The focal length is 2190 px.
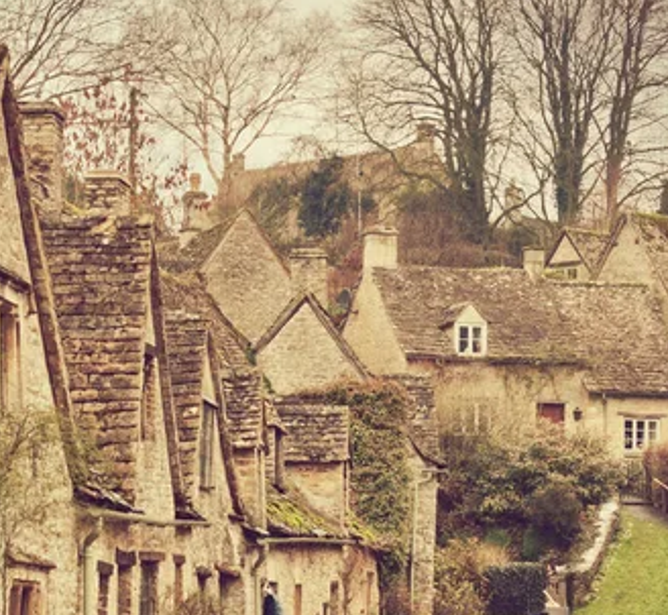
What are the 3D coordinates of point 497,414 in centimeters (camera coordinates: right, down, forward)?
(548, 357, 7316)

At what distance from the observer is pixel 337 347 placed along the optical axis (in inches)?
2384

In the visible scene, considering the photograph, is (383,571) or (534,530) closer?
(383,571)

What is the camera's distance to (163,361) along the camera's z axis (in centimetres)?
3041

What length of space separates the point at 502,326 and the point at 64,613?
169 feet

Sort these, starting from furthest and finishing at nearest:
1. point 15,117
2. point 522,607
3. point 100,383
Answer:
point 522,607, point 100,383, point 15,117

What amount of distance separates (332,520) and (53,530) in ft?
73.6

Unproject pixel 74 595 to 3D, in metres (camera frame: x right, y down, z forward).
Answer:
(-3.07, 3.40, 25.77)

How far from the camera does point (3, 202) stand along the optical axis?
2331 centimetres

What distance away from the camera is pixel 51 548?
81.1 feet

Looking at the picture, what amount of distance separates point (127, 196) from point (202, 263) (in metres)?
30.5

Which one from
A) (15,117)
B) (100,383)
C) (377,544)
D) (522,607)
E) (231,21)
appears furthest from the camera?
(231,21)

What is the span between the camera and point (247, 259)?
6623 centimetres

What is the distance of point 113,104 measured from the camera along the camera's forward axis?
5408 centimetres

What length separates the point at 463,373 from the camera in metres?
73.9

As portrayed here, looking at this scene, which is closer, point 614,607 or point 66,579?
point 66,579

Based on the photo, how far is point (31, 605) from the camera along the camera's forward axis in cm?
2416

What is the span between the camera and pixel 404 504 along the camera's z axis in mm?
53593

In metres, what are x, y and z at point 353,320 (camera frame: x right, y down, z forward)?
(0.67, 0.46, 76.46)

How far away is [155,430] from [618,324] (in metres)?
50.2

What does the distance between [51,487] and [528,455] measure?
143 feet

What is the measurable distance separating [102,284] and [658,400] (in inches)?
1953

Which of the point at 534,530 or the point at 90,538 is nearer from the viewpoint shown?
the point at 90,538
